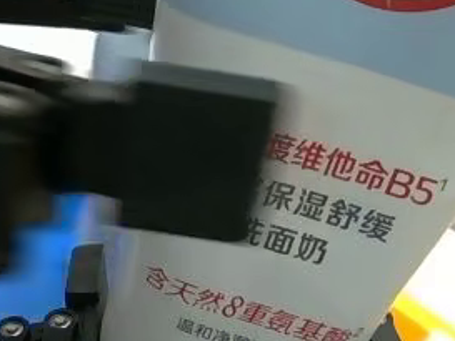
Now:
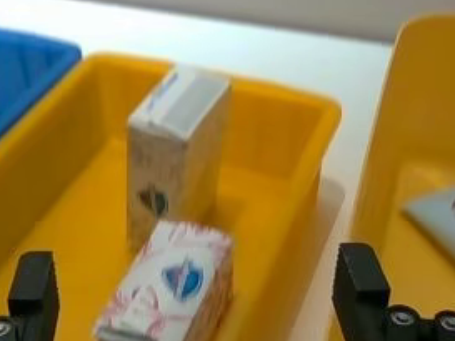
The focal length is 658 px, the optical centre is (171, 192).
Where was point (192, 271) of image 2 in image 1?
out of view
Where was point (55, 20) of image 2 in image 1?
hidden
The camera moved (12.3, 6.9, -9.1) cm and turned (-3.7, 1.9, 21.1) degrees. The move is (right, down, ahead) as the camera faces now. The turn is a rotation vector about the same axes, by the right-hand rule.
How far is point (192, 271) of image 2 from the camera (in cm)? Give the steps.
Same point in image 1: out of view, so can't triangulate
Depth by eye ~ 25.4 cm
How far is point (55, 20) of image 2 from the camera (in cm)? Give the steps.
Same point in image 1: hidden, so can't triangulate
Depth by eye ~ 63.1 cm
